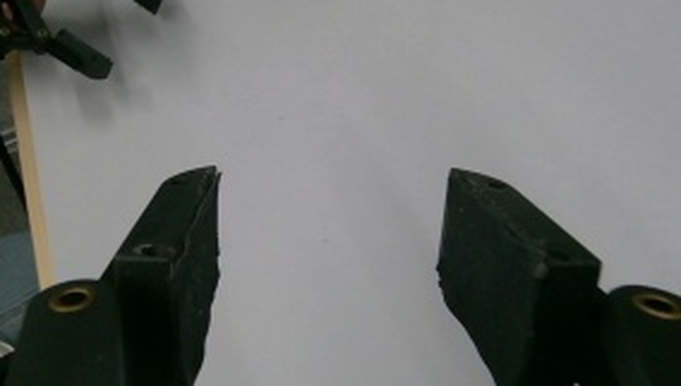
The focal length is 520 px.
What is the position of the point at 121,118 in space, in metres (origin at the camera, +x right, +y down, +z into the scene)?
(-0.160, -0.054, 0.363)

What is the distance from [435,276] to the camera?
288mm

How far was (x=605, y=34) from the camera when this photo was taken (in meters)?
0.365

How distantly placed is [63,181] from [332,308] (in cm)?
20.6

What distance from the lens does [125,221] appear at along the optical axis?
0.318 metres

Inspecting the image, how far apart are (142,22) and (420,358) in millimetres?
338

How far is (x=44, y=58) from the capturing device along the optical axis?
406mm

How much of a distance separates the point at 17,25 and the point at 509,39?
33.3 cm

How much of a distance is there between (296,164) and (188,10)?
0.188 meters

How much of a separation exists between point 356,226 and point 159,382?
236mm

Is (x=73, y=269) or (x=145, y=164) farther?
(x=145, y=164)

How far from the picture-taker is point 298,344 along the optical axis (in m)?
0.275

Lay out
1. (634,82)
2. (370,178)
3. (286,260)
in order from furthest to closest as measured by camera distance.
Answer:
(634,82)
(370,178)
(286,260)

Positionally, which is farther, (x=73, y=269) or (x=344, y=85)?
(x=344, y=85)

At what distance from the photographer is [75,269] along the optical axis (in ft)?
1.001

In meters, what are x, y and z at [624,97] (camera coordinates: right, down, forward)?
(0.173, -0.060, 0.339)

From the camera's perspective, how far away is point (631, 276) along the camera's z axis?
282 mm

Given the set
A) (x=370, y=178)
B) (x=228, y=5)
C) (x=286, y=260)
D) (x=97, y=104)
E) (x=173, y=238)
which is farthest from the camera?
(x=228, y=5)

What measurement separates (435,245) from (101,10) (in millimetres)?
349

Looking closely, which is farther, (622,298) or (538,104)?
(538,104)

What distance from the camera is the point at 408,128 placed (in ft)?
1.107

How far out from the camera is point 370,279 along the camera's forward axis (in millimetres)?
290

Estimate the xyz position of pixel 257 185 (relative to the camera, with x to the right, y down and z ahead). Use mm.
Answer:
(-52, -5, 324)
